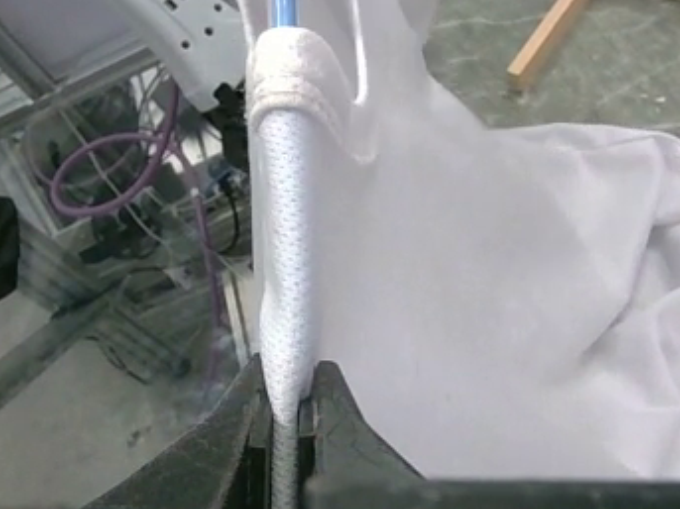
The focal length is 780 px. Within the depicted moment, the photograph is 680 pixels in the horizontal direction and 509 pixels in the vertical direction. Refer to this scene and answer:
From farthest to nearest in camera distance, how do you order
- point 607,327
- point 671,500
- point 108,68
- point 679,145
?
point 108,68 > point 679,145 > point 607,327 > point 671,500

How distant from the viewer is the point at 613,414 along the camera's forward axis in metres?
0.476

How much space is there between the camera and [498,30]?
0.688 m

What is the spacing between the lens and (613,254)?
50.9cm

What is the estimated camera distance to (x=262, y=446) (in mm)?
106

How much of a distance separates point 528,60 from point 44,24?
49.0cm

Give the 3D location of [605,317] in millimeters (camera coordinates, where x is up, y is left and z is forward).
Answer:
(-40, -165, 486)

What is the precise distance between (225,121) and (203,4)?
8.1 cm

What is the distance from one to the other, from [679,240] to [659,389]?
0.105 m

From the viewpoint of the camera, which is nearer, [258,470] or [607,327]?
[258,470]

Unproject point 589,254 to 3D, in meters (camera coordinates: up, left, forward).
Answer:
(0.000, -0.162, 0.506)

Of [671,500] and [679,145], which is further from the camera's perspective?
[679,145]

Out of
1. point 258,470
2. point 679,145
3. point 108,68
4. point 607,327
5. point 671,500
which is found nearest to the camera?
point 671,500

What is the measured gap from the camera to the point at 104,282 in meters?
1.285

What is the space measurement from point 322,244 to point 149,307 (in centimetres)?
129.0

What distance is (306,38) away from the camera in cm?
12.6

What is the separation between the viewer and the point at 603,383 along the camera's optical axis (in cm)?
48.5

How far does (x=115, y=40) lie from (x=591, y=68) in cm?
49.4

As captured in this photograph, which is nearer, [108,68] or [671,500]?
[671,500]

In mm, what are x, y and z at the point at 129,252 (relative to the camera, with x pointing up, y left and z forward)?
(3, 353, 1306)

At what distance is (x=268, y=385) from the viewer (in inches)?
4.75

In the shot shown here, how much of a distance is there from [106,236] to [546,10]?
32.53 inches

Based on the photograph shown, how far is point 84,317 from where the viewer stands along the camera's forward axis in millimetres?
1239
